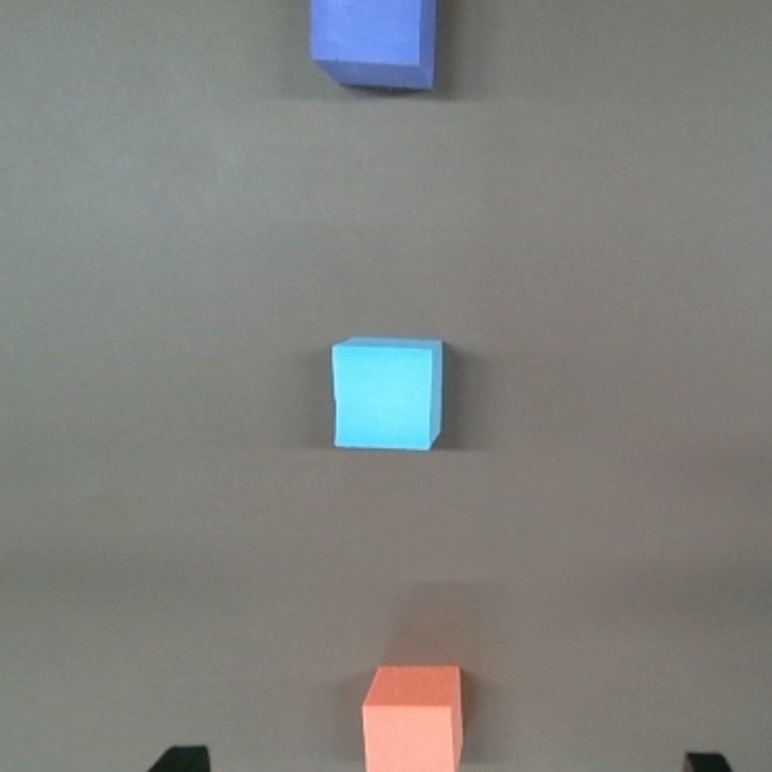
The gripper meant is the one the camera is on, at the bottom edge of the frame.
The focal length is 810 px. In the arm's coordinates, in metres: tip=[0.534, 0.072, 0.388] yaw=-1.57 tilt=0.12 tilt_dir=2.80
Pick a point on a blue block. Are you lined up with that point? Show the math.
Blue block: at (389, 395)
Going straight down, the gripper lands at: (508, 437)
Offset right in the picture ≈ -0.067 m
Offset up in the picture ≈ 0.038 m
Picture right, in the arm's axes = (cos(yaw), sin(yaw)) = (cos(-1.57), sin(-1.57)) = (0.001, -1.000)
Picture up, in the arm's axes = (-sin(yaw), cos(yaw)) = (1.000, 0.001)
Move = offset right * picture right + offset up * picture up = -0.067 * (0.001, -1.000) + 0.038 * (1.000, 0.001) = (0.038, 0.067) m
New position = tip + move = (0.534, 0.072) + (0.038, 0.067) = (0.572, 0.139) m
Distance to move = sqrt(0.038^2 + 0.067^2) = 0.077 m
Lined up (within 0.02 m)? 0.077 >= 0.02, so no
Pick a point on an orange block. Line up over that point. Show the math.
Orange block: at (409, 727)
Going straight down, the gripper lands at: (508, 437)
Offset right in the picture ≈ -0.066 m
Offset up in the picture ≈ -0.185 m
Picture right, in the arm's axes = (cos(yaw), sin(yaw)) = (cos(-1.57), sin(-1.57)) = (0.001, -1.000)
Picture up, in the arm's axes = (-sin(yaw), cos(yaw)) = (1.000, 0.001)
Move = offset right * picture right + offset up * picture up = -0.066 * (0.001, -1.000) + (-0.185) * (1.000, 0.001) = (-0.185, 0.066) m
New position = tip + move = (0.534, 0.072) + (-0.185, 0.066) = (0.349, 0.138) m
Distance to move = sqrt((-0.185)^2 + 0.066^2) = 0.196 m
Lined up before moving (within 0.02 m)? 0.196 >= 0.02, so no
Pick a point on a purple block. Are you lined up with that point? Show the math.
Purple block: at (376, 28)
Going straight down, the gripper lands at: (508, 437)
Offset right in the picture ≈ -0.066 m
Offset up in the picture ≈ 0.236 m
Picture right, in the arm's axes = (cos(yaw), sin(yaw)) = (cos(-1.57), sin(-1.57)) = (0.001, -1.000)
Picture up, in the arm's axes = (-sin(yaw), cos(yaw)) = (1.000, 0.001)
Move = offset right * picture right + offset up * picture up = -0.066 * (0.001, -1.000) + 0.236 * (1.000, 0.001) = (0.236, 0.066) m
New position = tip + move = (0.534, 0.072) + (0.236, 0.066) = (0.770, 0.138) m
Distance to move = sqrt(0.236^2 + 0.066^2) = 0.245 m
Lined up (within 0.02 m)? 0.245 >= 0.02, so no
